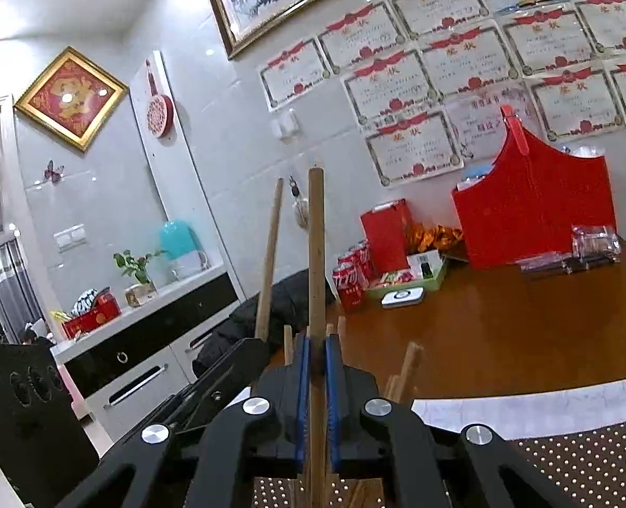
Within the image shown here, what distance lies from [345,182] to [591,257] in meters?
0.780

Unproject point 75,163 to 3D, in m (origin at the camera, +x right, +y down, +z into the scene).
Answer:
(-1.151, -0.444, 1.224)

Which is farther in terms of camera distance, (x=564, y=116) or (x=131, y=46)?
(x=131, y=46)

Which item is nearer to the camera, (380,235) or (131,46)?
(380,235)

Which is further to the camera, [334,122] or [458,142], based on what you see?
[334,122]

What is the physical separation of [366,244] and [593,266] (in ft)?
2.042

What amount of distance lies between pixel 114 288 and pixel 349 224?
1.079m

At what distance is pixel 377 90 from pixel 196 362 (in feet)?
2.976

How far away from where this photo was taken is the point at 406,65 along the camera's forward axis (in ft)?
2.696

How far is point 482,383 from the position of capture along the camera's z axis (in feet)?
1.183

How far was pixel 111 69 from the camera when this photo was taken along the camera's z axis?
1.372m

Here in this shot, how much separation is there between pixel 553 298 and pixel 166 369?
4.212ft

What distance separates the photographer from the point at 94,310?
102.3cm

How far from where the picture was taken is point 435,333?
54.2cm

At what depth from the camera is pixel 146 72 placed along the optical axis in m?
1.350

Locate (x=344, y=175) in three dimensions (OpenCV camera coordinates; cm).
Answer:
(10.4, -26.2, 105.8)

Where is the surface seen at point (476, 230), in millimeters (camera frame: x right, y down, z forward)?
(393, -60, 715)

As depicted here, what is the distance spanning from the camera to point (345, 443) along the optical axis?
2.68 inches

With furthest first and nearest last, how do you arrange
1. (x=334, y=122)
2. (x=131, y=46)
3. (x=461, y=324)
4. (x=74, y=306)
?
(x=131, y=46), (x=74, y=306), (x=334, y=122), (x=461, y=324)

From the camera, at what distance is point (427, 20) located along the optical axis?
731 mm

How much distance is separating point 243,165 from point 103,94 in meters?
0.991

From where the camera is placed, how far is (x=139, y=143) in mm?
1532

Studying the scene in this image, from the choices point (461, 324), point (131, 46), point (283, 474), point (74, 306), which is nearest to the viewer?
point (283, 474)
